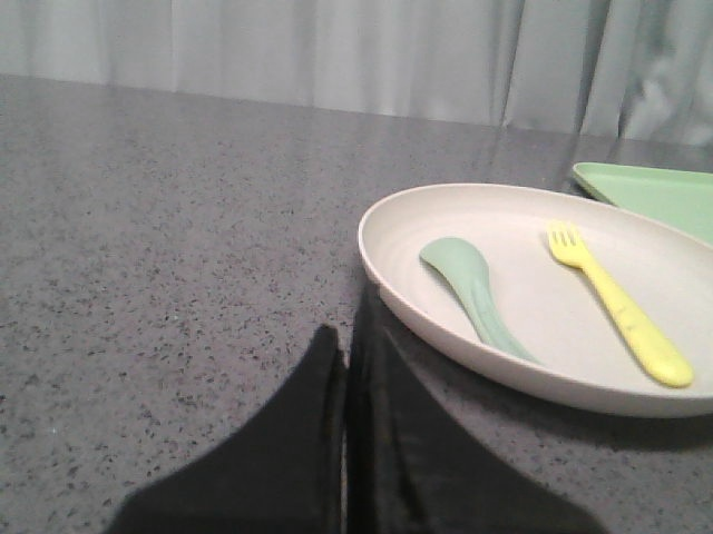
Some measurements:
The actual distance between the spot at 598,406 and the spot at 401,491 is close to 176 mm.
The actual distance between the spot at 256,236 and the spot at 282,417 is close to 284 mm.
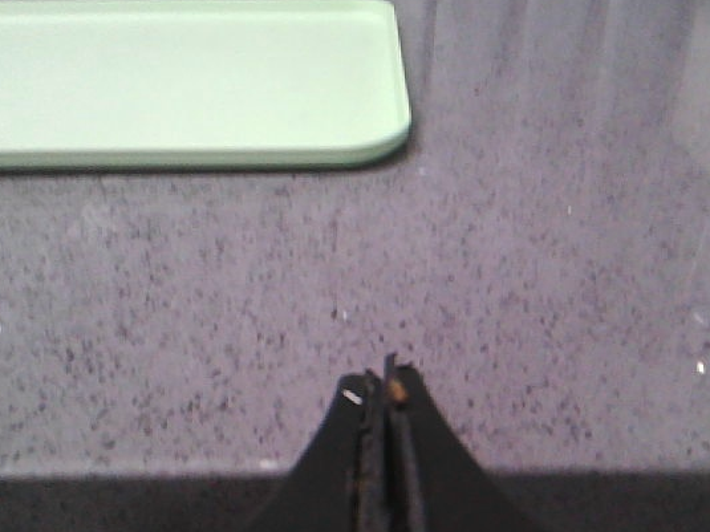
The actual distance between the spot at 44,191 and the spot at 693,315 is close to 269 mm.
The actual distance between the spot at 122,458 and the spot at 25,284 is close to 97 mm.
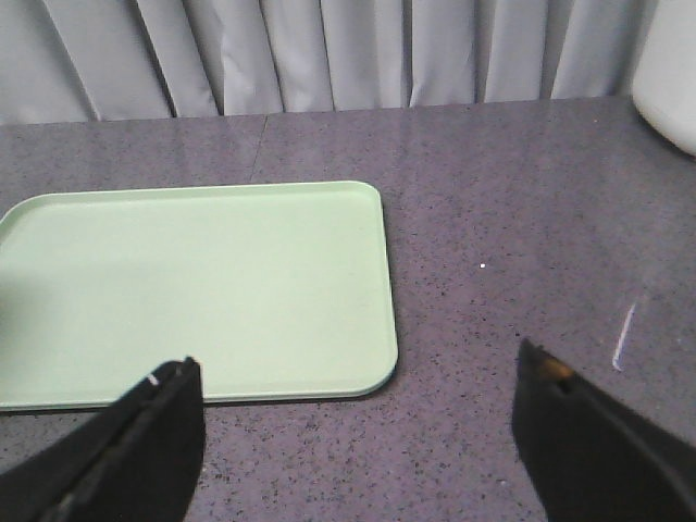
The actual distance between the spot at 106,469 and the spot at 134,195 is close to 534 mm.
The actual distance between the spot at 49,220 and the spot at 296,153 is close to 274 mm.
